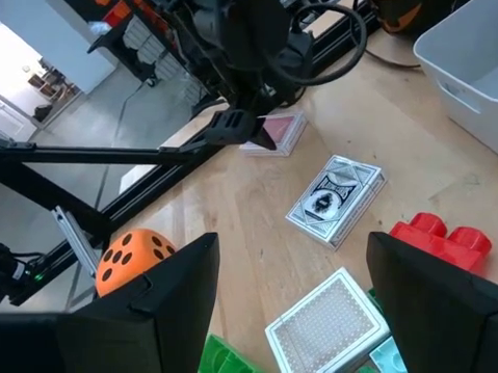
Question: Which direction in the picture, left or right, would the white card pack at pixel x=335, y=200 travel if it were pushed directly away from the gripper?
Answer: Right

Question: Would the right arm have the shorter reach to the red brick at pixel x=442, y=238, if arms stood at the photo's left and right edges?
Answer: Yes

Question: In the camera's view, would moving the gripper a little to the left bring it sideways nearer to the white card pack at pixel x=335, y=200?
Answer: No

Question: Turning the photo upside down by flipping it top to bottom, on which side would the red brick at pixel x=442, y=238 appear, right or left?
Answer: Right

